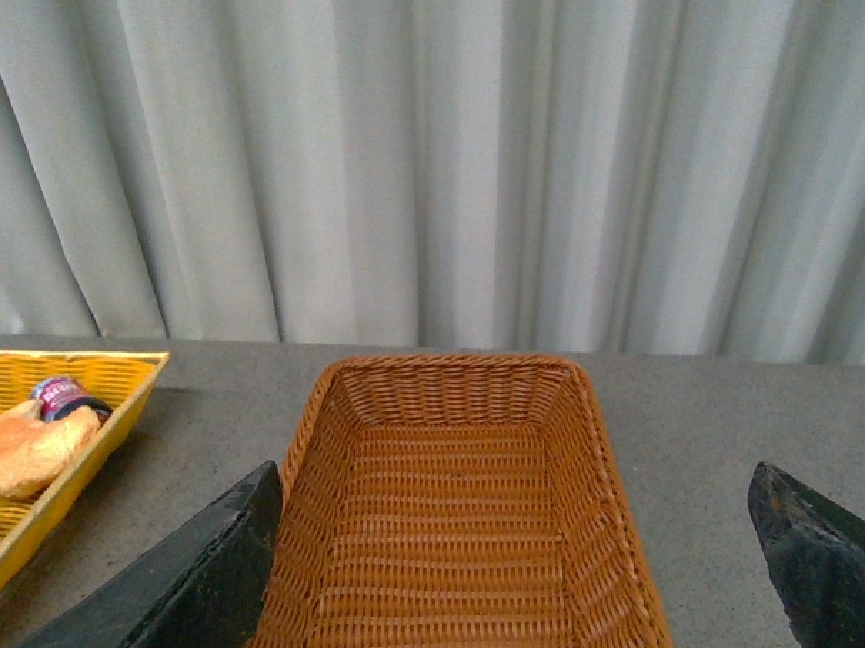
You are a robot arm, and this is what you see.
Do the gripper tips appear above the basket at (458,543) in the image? yes
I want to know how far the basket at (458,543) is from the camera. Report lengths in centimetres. 42.3 cm
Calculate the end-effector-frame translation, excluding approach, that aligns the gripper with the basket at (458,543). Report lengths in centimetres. left: 0.8 cm, then down: 26.7 cm
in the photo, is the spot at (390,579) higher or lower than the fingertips lower
